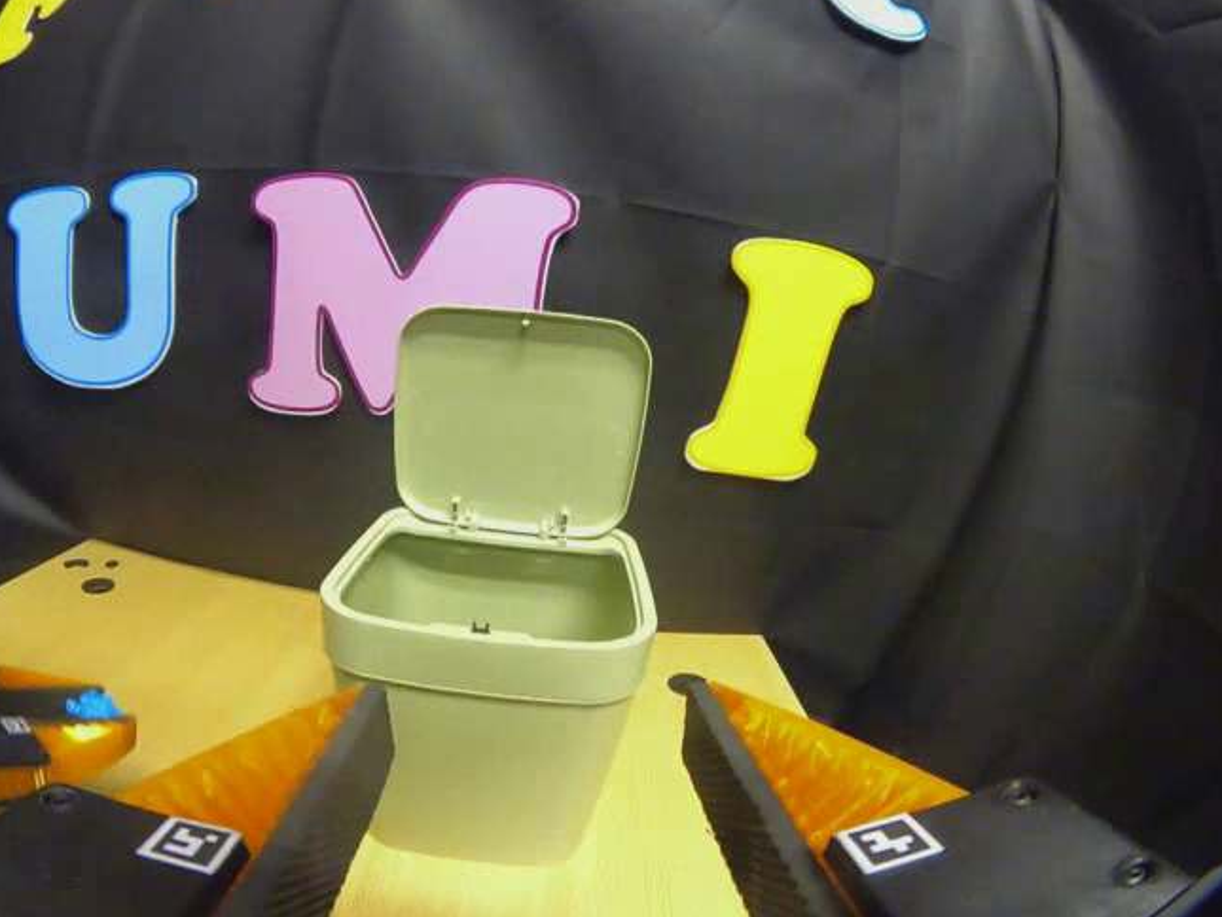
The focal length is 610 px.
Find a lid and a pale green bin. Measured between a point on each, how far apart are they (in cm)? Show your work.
Lid: pixel (523, 385), depth ~ 45.1 cm
Pale green bin: pixel (489, 597), depth ~ 54.5 cm
Gap across the image ~ 21.3 cm
Depth gap = 54.5 - 45.1 = 9.4 cm
Distance = sqrt(gap across the image**2 + depth gap**2) = sqrt(21.3**2 + 9.4**2) = 23.3 cm
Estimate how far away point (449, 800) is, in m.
0.347
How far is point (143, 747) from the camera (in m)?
0.438
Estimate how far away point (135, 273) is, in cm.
57.0
